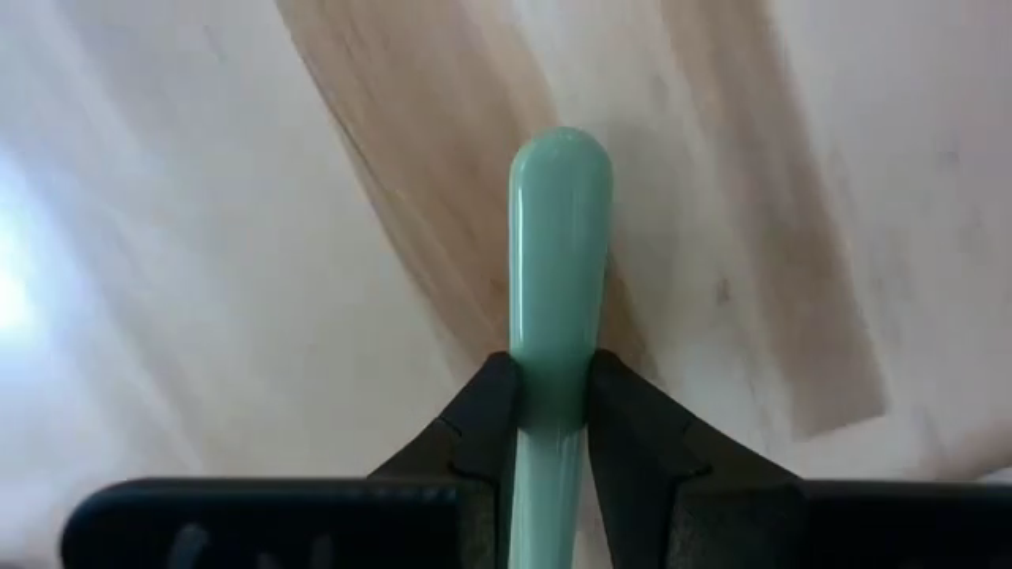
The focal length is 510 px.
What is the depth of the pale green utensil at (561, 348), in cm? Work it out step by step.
Real size ≈ 1.6 cm
Endpoints: (509, 348), (593, 348)
Size in pixels = 593 − 509 = 84 px
Depth = focal length × real size ÷ size in pixels = 510 × 1.6 ÷ 84 = 9.7 cm
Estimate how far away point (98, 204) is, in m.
0.120
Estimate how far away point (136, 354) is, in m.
0.128
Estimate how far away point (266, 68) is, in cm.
11.0
